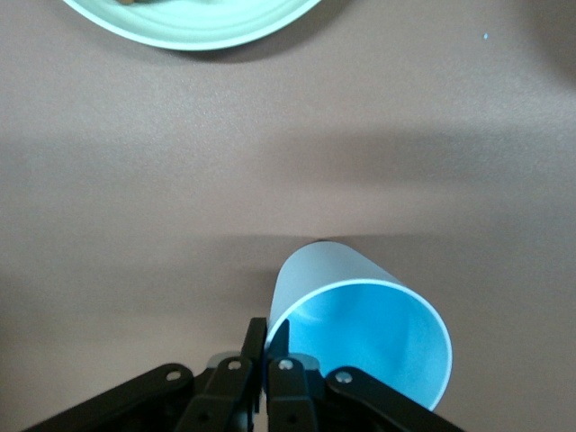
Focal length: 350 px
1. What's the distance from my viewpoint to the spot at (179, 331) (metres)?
0.240 metres
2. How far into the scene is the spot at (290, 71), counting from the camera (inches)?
7.7 inches
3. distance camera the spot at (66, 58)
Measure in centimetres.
19.9 centimetres
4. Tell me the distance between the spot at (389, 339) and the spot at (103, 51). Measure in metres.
0.225 metres
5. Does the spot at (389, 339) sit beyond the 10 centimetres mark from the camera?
yes
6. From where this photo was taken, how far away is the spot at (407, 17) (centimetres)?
18.6 centimetres
